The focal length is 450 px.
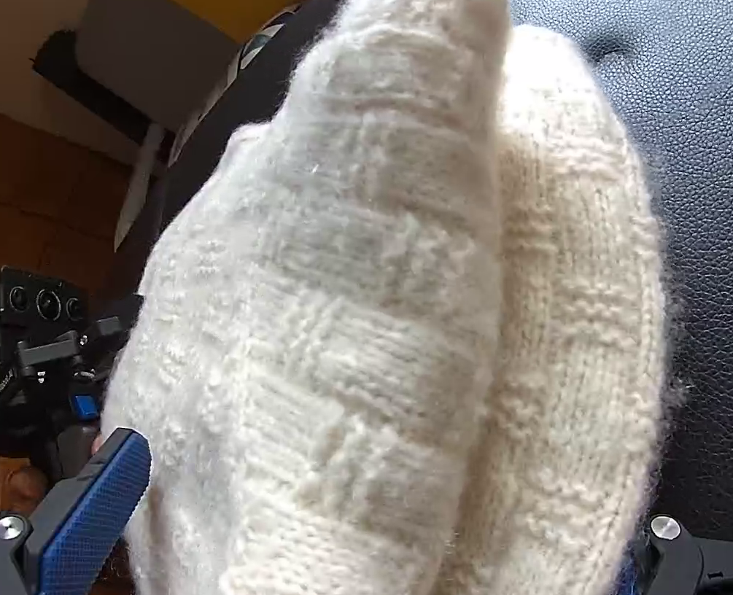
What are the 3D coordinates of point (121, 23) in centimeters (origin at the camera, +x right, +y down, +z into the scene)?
(-59.6, -68.5, 84.3)

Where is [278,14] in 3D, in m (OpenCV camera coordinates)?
(-0.181, -0.617, 0.826)

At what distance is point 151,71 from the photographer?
0.956 meters

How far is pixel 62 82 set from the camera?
1010 millimetres

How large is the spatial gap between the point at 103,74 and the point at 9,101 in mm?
539

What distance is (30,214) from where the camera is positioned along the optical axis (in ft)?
3.892

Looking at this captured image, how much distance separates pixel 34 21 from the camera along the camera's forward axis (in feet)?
2.962

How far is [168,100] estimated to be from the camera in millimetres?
1020

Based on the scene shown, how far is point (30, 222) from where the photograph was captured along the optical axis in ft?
3.876

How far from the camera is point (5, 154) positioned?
45.20 inches

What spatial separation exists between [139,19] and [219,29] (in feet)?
0.724

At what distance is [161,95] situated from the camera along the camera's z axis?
3.324 ft

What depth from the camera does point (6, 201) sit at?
1.128 metres

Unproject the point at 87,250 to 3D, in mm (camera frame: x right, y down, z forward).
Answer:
(-956, -161, 1328)

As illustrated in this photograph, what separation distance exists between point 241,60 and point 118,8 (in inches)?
15.63

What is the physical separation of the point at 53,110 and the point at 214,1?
2.818 ft
